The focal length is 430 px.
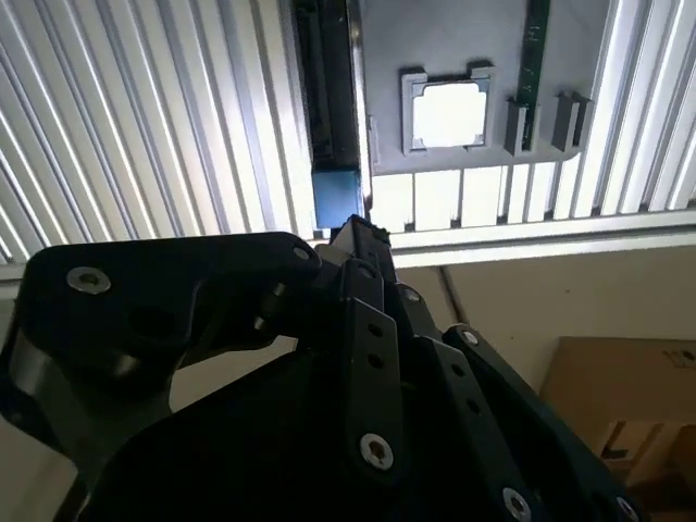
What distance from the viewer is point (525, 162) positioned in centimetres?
33.2

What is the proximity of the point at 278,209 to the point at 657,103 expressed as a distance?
299 mm

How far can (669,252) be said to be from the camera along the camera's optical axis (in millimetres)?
1333

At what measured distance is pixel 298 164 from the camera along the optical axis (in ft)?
1.111

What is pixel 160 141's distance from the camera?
32.8cm

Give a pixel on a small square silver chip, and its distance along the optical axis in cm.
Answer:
[448, 114], 29.8 cm

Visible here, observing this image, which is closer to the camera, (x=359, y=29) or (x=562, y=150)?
(x=359, y=29)

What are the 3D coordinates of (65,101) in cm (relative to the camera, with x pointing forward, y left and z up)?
(31.1, 20.7, 11.9)

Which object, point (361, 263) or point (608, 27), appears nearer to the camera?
point (361, 263)

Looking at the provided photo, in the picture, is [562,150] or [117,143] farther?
[117,143]

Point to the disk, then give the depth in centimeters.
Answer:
[335,196], 18.3 centimeters

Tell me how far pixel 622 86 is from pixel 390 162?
0.177 meters

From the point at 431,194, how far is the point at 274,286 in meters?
0.276

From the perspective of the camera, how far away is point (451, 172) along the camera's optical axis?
343mm

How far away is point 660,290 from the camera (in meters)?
1.408

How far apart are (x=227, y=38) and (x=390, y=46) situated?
0.111m

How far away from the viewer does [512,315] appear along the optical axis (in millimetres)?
1452

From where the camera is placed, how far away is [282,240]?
0.106 meters

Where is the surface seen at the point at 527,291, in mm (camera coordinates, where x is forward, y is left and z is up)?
(1401, -588, -90)
